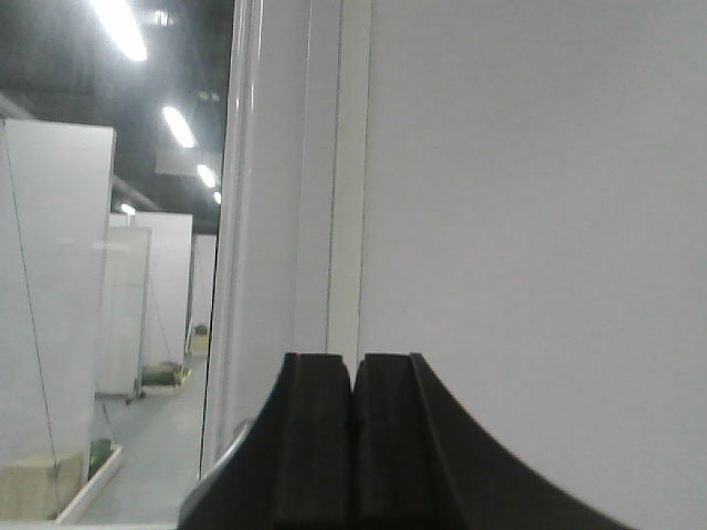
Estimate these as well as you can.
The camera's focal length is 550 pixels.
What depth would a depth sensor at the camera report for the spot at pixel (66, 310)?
Roughly 51.7 centimetres.

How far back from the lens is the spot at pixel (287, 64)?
54.1 centimetres.

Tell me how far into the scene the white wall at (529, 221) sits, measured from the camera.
Looks like 56.0 centimetres.

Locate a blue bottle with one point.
I don't see the blue bottle anywhere in the frame.

